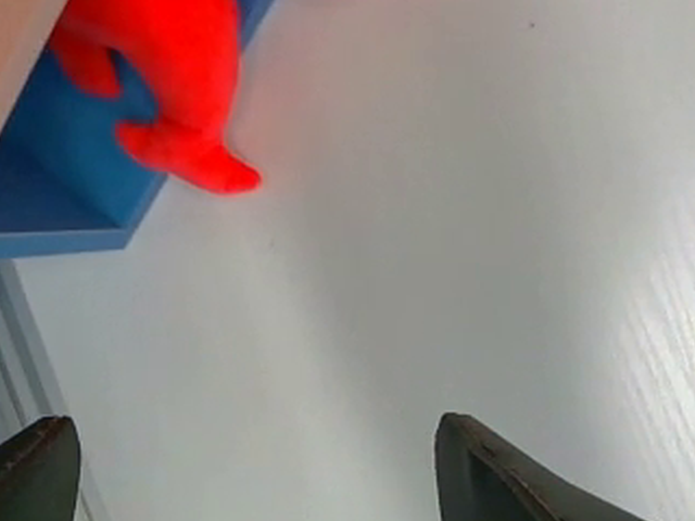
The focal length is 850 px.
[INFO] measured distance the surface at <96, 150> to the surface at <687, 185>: 24.7 cm
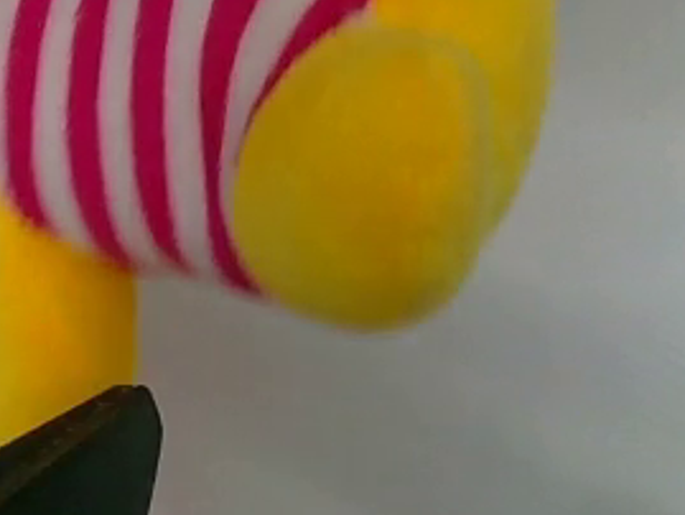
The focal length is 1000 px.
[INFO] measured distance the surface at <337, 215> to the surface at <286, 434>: 31.1 cm
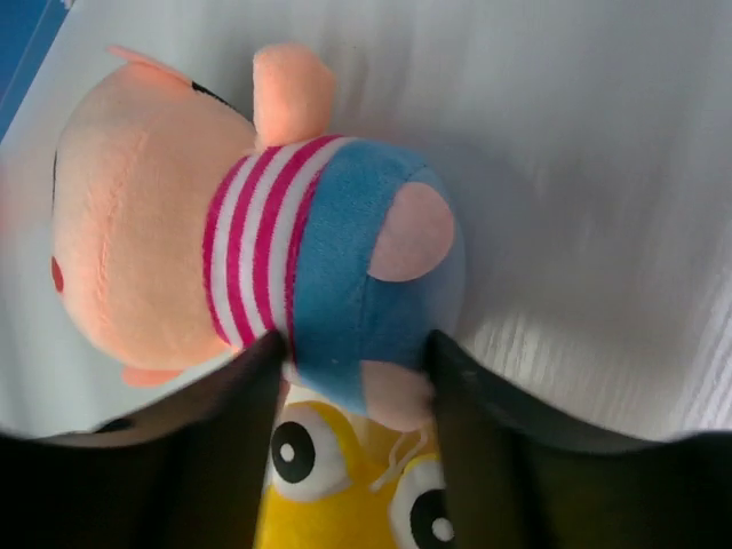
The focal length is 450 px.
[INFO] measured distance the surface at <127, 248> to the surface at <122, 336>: 3.1 cm
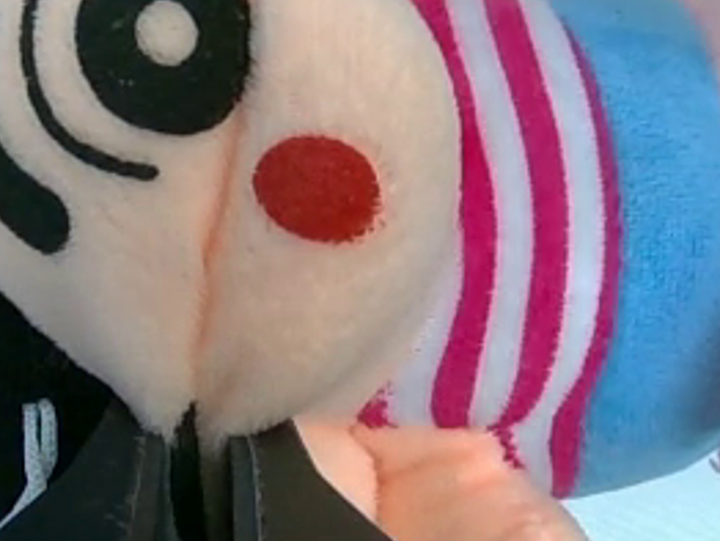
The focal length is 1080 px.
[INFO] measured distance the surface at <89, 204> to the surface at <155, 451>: 2.8 cm
